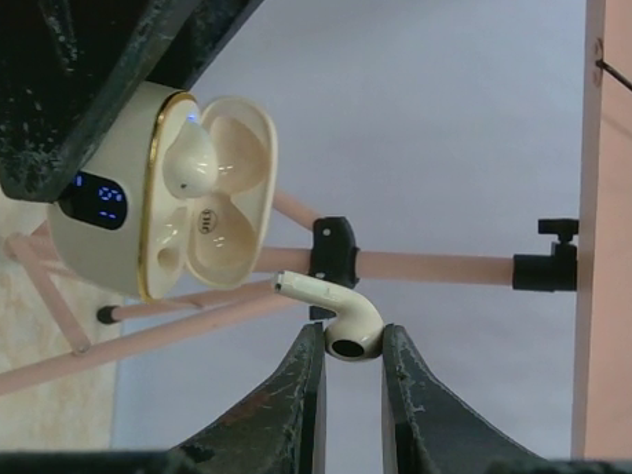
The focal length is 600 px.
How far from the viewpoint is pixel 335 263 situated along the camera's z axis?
0.404 m

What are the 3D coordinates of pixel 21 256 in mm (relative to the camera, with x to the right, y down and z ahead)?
(-213, 15, 453)

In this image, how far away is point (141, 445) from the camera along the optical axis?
2.248ft

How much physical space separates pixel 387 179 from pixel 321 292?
0.543m

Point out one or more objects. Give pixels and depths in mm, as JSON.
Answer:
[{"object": "case", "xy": [98, 243], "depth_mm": 144}]

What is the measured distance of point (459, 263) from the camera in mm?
384

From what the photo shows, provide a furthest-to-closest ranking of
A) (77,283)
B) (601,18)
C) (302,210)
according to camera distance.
(77,283) → (302,210) → (601,18)

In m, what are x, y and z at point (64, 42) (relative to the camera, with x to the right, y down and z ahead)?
(-0.048, -0.037, 0.120)

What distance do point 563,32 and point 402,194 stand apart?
25.3cm

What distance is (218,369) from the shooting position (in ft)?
2.246

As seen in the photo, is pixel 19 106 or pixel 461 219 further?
pixel 461 219

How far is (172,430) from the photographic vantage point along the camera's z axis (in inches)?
27.14

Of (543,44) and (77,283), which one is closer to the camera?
(77,283)

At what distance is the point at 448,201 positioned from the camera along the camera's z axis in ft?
2.163

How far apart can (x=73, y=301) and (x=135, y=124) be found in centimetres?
51.0

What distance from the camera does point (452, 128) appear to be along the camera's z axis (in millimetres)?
662

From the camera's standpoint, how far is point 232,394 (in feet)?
2.232

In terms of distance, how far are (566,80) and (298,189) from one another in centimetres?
32.4
